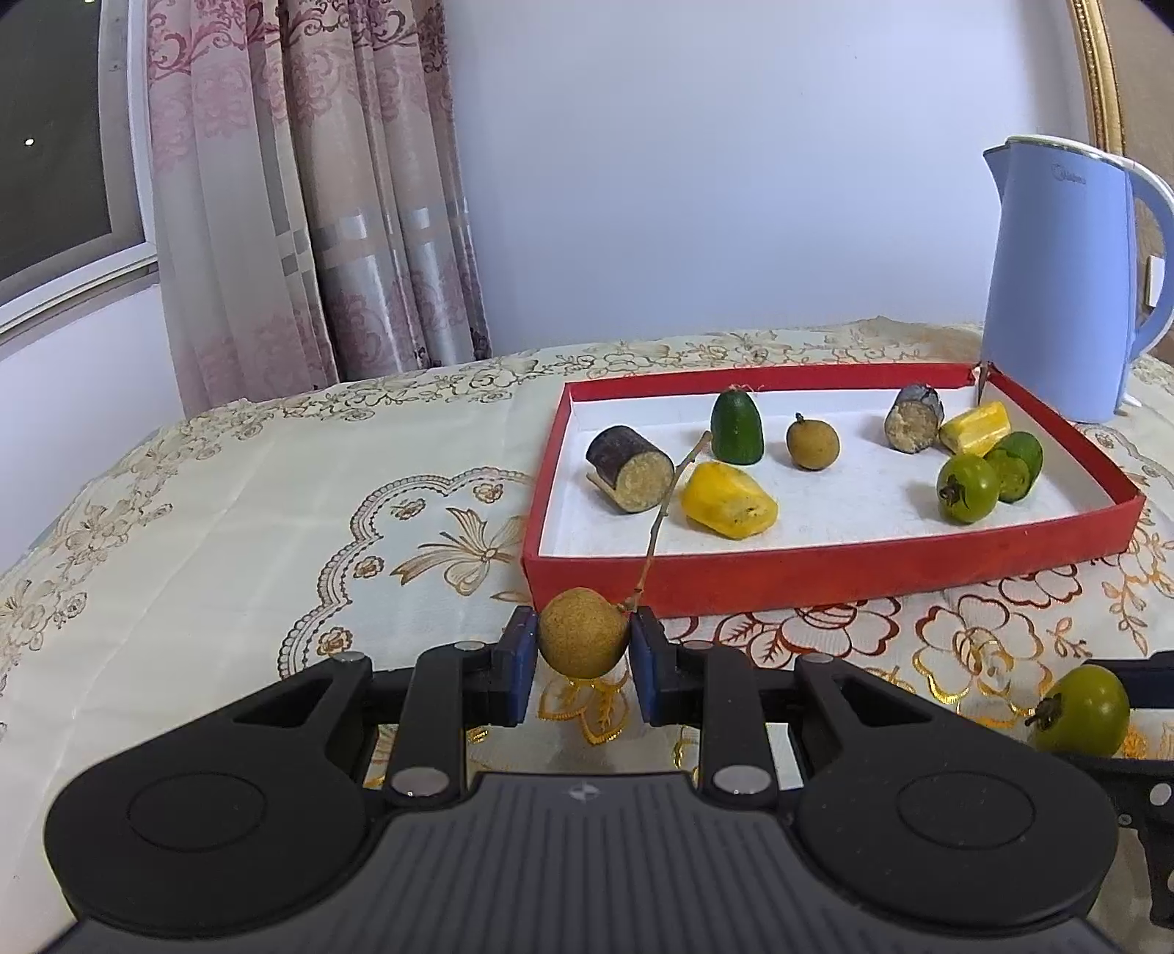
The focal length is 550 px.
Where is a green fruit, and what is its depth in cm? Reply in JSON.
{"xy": [735, 425], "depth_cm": 29.1}
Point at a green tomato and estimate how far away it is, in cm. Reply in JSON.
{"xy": [968, 481], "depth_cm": 21.8}
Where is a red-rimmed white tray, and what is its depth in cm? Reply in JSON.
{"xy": [862, 528], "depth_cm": 24.2}
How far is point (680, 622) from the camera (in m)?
0.209
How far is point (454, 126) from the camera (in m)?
1.009
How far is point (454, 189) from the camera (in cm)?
104.7
